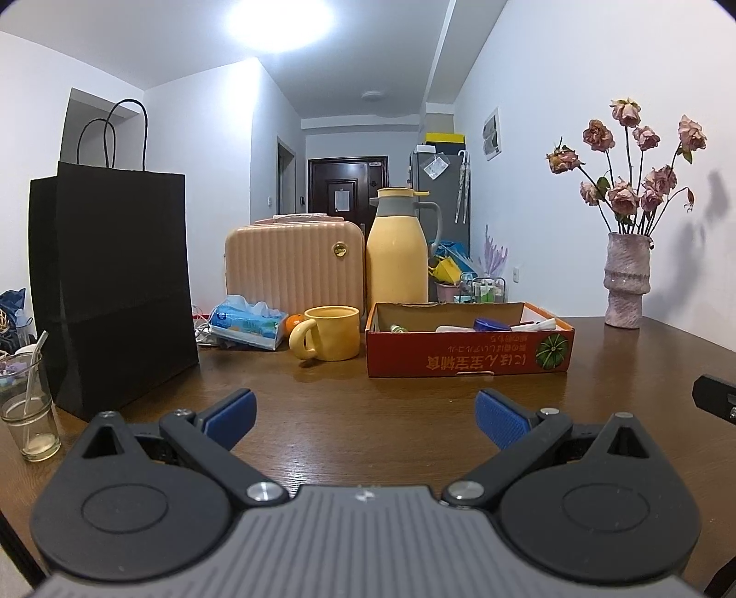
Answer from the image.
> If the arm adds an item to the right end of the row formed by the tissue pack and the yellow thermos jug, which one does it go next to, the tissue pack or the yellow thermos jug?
the yellow thermos jug
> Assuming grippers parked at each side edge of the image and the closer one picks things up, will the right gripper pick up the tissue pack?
no
